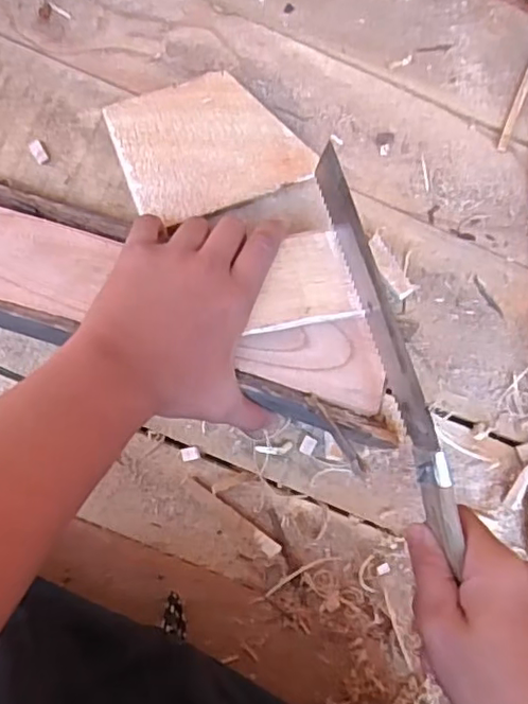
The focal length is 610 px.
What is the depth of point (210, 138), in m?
0.427
